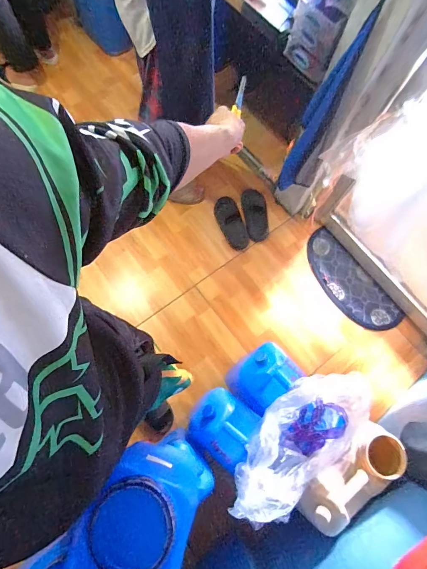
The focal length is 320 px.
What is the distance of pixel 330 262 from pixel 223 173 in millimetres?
652

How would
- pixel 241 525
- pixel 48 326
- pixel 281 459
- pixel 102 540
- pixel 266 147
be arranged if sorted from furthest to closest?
1. pixel 266 147
2. pixel 241 525
3. pixel 281 459
4. pixel 102 540
5. pixel 48 326

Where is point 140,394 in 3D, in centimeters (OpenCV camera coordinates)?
(-10.5, 15.8, 45.6)

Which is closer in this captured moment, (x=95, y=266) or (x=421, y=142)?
(x=421, y=142)

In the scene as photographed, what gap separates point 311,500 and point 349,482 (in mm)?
111

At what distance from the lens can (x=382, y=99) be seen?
957 millimetres

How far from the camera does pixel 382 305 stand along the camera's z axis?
1.441 meters

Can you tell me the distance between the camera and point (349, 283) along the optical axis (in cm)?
146.0

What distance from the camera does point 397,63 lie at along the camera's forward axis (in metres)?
0.857

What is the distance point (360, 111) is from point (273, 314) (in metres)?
0.790

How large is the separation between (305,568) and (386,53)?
138.2cm

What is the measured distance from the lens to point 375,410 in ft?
4.364

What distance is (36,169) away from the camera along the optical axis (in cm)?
15.3

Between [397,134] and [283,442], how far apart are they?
946 mm

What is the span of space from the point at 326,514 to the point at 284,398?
32.5cm

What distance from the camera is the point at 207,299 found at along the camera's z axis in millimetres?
1395

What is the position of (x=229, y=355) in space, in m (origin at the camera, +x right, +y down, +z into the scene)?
(0.064, 0.293, 1.319)

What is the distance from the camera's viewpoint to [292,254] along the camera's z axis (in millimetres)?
1495

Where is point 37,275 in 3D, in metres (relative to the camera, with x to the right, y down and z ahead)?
(-0.089, -0.004, 0.158)

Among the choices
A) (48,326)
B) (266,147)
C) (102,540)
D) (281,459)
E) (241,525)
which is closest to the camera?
(48,326)

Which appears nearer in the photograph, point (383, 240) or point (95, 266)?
point (383, 240)

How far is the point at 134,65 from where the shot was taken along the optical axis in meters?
1.783

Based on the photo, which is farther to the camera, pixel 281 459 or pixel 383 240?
pixel 383 240
